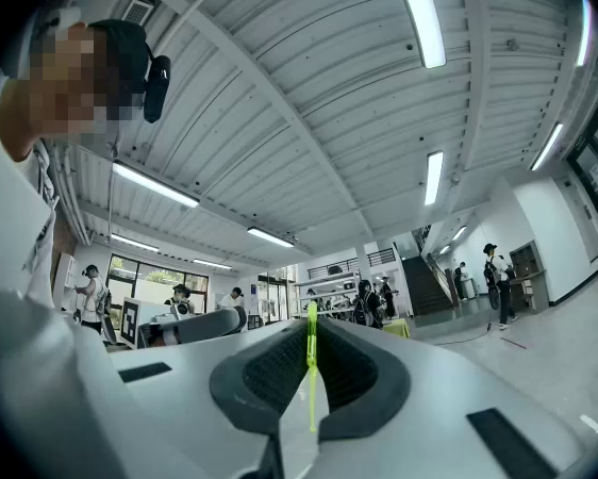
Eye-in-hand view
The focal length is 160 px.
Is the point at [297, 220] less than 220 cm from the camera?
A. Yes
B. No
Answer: B.
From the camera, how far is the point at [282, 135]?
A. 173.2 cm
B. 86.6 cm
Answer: A.
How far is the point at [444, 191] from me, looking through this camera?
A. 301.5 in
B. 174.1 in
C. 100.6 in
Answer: C.
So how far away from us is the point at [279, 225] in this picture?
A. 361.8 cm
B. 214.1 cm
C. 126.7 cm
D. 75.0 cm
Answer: A.
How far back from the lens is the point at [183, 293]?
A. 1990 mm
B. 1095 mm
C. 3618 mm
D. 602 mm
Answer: A.
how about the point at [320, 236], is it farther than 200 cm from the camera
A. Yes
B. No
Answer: A.
